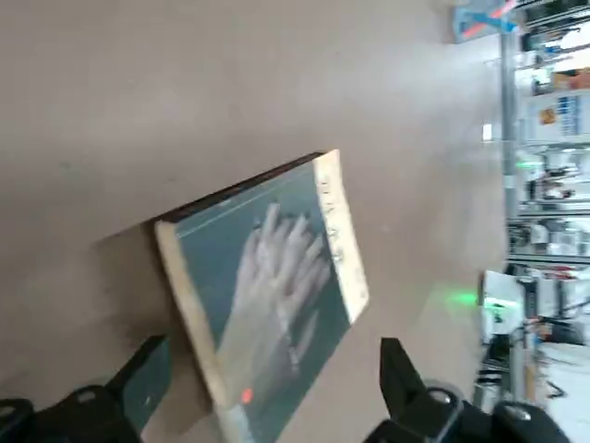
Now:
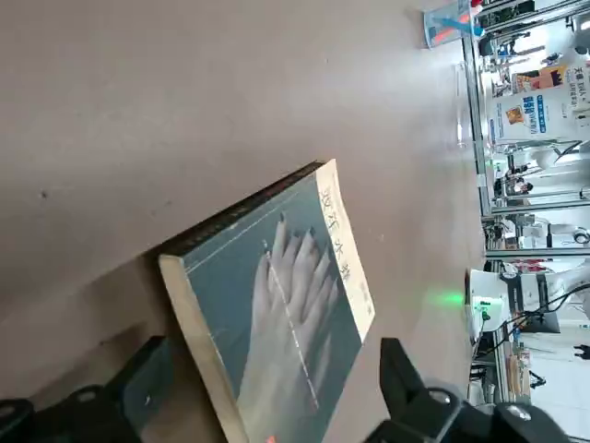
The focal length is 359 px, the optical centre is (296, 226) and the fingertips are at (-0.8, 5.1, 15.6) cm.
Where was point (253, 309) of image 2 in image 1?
[238, 276]
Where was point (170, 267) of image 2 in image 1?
[164, 231]
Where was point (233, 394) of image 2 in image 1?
[214, 348]
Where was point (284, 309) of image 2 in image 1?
[270, 281]
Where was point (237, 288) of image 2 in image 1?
[225, 256]
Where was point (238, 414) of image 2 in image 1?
[217, 366]
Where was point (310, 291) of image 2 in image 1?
[299, 268]
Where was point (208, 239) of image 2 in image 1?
[202, 211]
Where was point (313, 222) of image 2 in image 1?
[309, 207]
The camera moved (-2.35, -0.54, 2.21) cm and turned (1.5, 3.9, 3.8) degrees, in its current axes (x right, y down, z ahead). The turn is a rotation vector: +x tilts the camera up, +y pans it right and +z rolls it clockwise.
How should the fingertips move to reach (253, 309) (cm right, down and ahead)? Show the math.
Same point in image 1: (238, 276)
Lens distortion: small
Corrected for the turn = (238, 276) rotated by (-1.5, -3.9, -3.8) degrees = (216, 291)
Shift in x = 216 - 253 = -37 px
Pixels from centre = 216 - 296 = -80 px
Depth = (focal length * move right - pixels from centre * move ahead) / shift = (359 * (-2.35) - (-80) * 2.21) / (-37) = (-843.65 - (-176.8)) / (-37) = -666.85 / (-37) = 18.0 cm
Right of the camera = (x - centre x) * depth / focal length = (253 - 296) * 18.0 / 359 = -2.2 cm
Down from the camera = (y - centre y) * depth / focal length = (309 - 226) * 18.0 / 359 = 4.2 cm
Offset = (right, down, depth) - fingertips = (-2.2, 4.2, 18.0) - (-0.8, 5.1, 15.6) = (-1.4, -0.9, 2.4) cm
Would the fingertips close on that exact spot? no
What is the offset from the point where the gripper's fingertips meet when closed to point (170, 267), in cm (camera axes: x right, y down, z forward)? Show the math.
Same point in image 1: (164, 231)
Lens distortion: small
Corrected for the turn = (164, 231) rotated by (-1.5, -3.9, -3.8) degrees = (136, 250)
Shift in x = 136 - 170 = -34 px
Pixels from centre = 136 - 296 = -160 px
Depth = (focal length * move right - pixels from centre * move ahead) / shift = (359 * (-2.35) - (-160) * 2.21) / (-34) = (-843.65 - (-353.6)) / (-34) = -490.05 / (-34) = 14.4 cm
Right of the camera = (x - centre x) * depth / focal length = (170 - 296) * 14.4 / 359 = -5.1 cm
Down from the camera = (y - centre y) * depth / focal length = (267 - 226) * 14.4 / 359 = 1.6 cm
Offset = (right, down, depth) - fingertips = (-5.1, 1.6, 14.4) - (-0.8, 5.1, 15.6) = (-4.3, -3.5, -1.2) cm
Would the fingertips close on that exact spot? no
